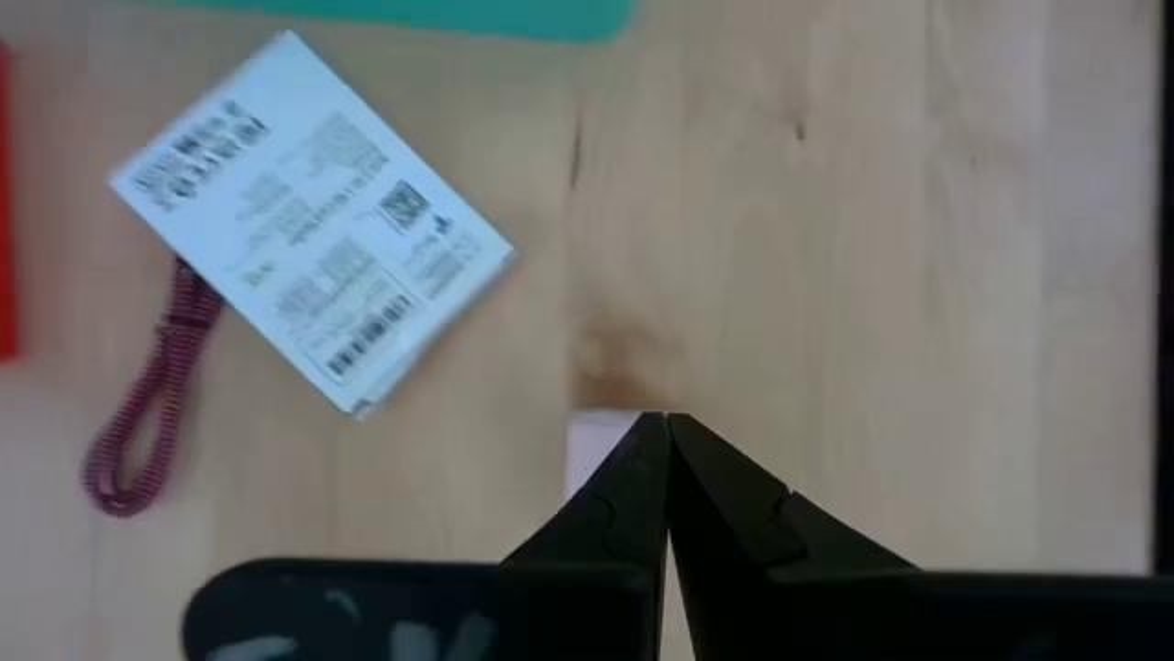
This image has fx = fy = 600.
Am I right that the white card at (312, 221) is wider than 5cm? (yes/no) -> Yes.
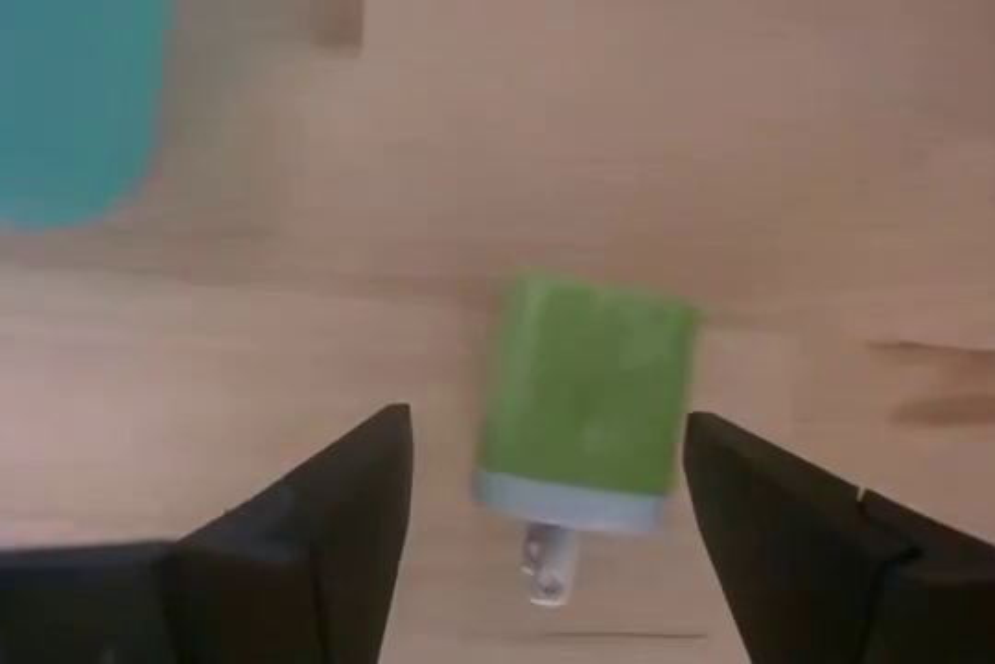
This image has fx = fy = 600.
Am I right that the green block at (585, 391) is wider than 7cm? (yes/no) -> No.
